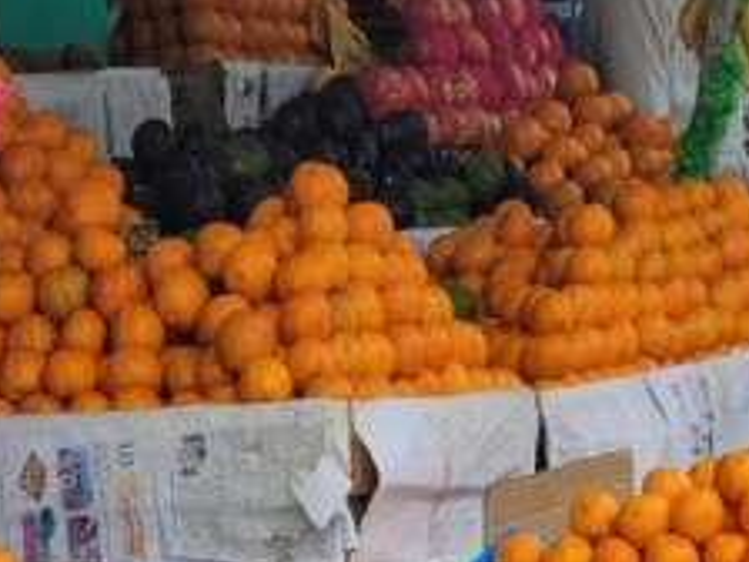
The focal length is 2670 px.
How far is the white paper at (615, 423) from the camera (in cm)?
580.1
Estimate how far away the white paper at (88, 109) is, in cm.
673.8
